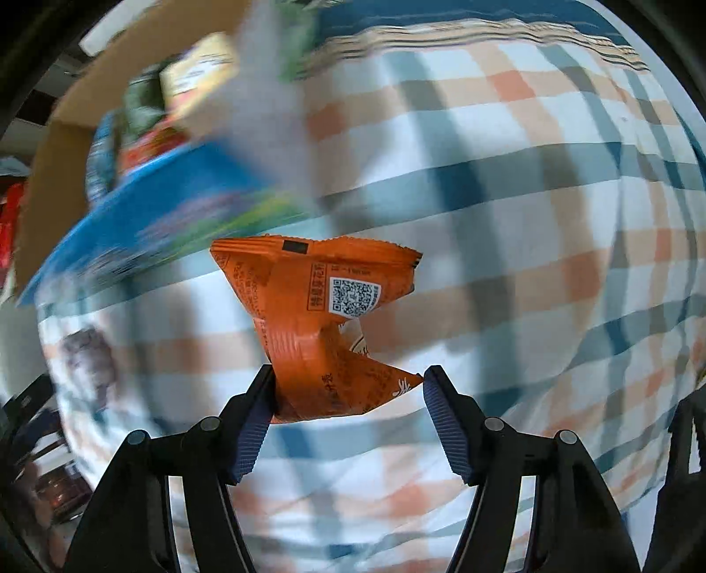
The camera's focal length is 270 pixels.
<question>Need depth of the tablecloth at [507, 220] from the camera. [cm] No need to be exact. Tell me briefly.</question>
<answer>About 15 cm.</answer>
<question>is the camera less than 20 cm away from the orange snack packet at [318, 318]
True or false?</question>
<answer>True</answer>
